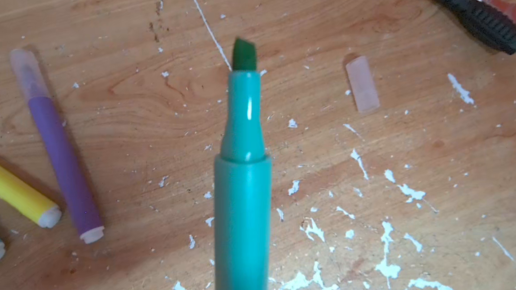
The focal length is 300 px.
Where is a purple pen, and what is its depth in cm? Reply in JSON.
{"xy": [26, 67], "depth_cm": 20.9}
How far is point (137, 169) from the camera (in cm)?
21.3
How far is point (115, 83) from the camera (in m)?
0.222
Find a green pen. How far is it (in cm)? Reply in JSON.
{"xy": [242, 163], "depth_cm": 7.3}
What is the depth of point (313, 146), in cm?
22.4
